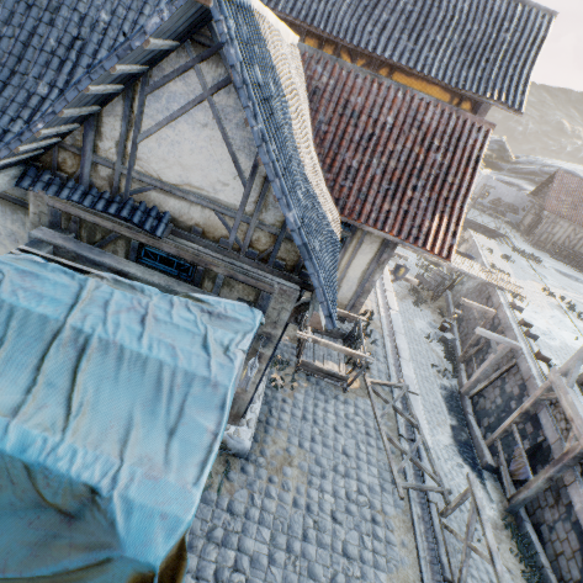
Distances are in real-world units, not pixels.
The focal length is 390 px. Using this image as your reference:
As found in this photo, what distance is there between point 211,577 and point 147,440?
3347 mm

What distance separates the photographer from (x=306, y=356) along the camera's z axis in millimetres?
10064

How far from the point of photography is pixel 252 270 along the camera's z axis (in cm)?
567

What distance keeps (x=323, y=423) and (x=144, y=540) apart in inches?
247

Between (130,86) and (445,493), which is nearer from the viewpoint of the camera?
(130,86)

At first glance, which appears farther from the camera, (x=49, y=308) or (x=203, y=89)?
(x=203, y=89)

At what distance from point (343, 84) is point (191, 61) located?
6863mm

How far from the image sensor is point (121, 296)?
4.54 metres

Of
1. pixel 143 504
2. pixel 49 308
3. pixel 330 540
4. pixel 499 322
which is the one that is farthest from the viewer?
pixel 499 322

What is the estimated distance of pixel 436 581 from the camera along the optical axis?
6.51 metres

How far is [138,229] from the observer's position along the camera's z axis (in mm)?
5457

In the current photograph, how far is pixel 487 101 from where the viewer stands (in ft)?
43.4

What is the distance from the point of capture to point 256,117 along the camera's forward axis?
4.14 m

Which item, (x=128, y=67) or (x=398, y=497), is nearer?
(x=128, y=67)

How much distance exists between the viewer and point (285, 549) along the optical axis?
5981 mm

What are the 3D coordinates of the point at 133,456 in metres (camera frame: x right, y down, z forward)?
(-1.27, 1.32, 3.02)

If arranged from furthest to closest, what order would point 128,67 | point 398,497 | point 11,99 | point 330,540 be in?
point 398,497, point 330,540, point 11,99, point 128,67

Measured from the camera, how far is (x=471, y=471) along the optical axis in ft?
42.7

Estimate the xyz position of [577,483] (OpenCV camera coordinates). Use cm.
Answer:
(710, 483, 1025)

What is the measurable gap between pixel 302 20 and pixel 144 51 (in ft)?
34.4

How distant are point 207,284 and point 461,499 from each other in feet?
19.3

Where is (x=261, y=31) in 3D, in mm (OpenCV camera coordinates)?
(-416, -3450, 5351)

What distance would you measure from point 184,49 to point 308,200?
258 cm
